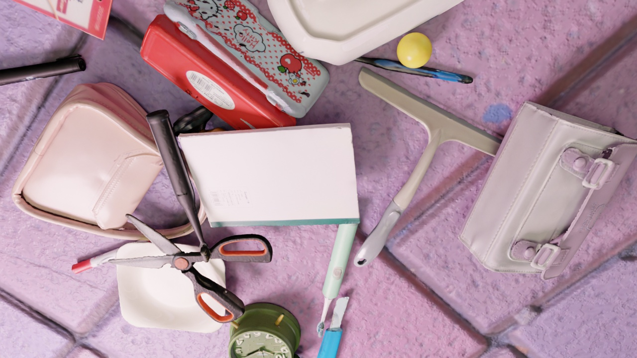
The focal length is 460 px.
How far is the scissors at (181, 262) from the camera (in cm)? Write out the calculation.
Edges: (110, 258), (233, 321)
True span parallel to the image plane ≈ 19.5 cm
Span in the image = √((233 - 110)² + (321 - 258)²) = 138 px
Distance = focal length × true span / span in the image = 460 × 19.5 / 138 = 65.0 cm
